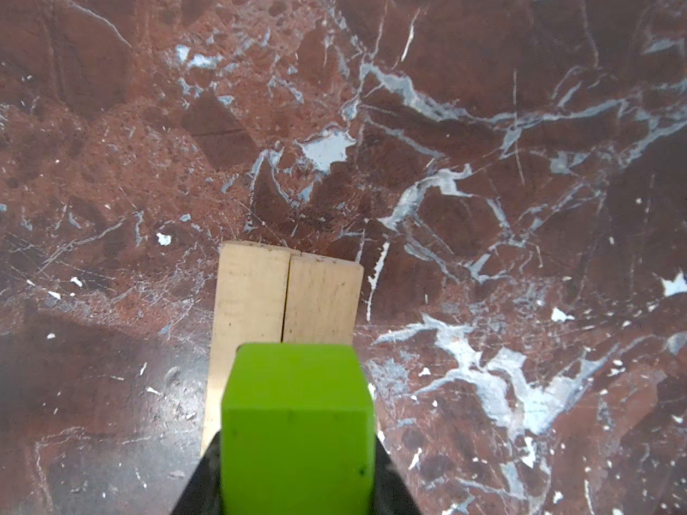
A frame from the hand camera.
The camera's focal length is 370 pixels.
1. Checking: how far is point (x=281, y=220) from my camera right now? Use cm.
Roughly 15.5 cm.
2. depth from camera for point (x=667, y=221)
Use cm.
Roughly 17.6 cm.
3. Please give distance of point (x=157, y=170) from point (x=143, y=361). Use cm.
Roughly 7.8 cm.
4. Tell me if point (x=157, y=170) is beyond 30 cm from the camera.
No.
